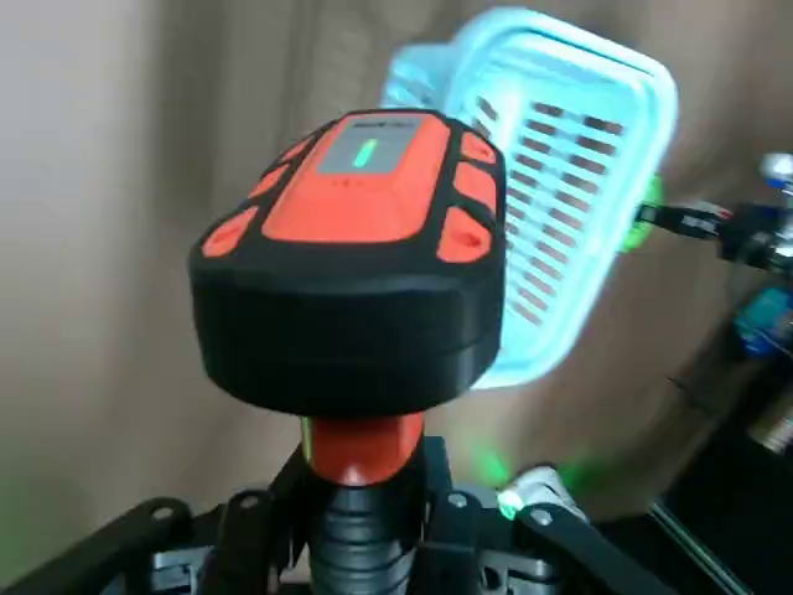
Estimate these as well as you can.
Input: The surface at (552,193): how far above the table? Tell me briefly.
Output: Relative to the table, the height of the surface at (552,193) is 97 millimeters.
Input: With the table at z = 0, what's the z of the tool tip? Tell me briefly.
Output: The fingertips are 383 millimeters off the table.
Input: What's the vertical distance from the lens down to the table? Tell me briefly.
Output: The camera is 480 millimeters above the table.
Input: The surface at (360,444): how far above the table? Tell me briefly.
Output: Relative to the table, the height of the surface at (360,444) is 410 millimeters.
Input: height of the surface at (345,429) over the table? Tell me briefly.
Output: Measured up from the table, the surface at (345,429) is at 408 millimeters.
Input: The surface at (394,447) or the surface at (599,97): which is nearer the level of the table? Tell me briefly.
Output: Of the surface at (394,447) and the surface at (599,97), the surface at (599,97) is lower.
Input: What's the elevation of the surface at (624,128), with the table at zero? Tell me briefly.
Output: The surface at (624,128) is 154 millimeters above the table.
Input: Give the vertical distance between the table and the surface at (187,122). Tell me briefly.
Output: The surface at (187,122) is 0 millimeters above the table.
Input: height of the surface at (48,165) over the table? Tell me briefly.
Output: The surface at (48,165) is 0 millimeters above the table.
